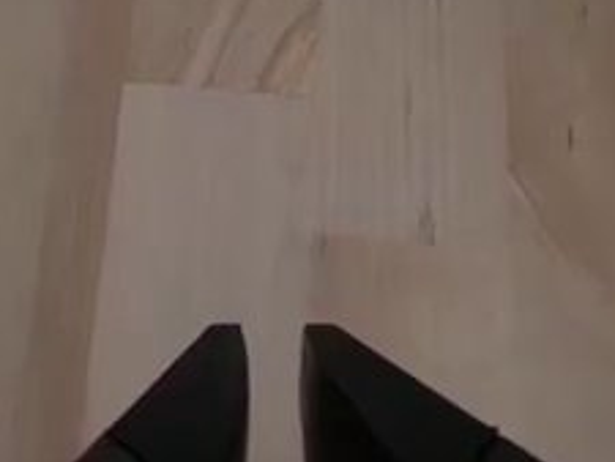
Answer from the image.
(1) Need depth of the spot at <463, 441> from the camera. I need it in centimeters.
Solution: Approximately 7.6 cm
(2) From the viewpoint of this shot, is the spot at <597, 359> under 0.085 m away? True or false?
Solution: False
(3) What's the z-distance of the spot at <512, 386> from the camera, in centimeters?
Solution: Approximately 19.6 cm
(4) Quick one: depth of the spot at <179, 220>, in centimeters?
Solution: Approximately 19.5 cm
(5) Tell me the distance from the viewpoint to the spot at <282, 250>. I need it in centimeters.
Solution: Approximately 19.7 cm
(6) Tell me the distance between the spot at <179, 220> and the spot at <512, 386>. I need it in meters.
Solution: Approximately 0.080 m
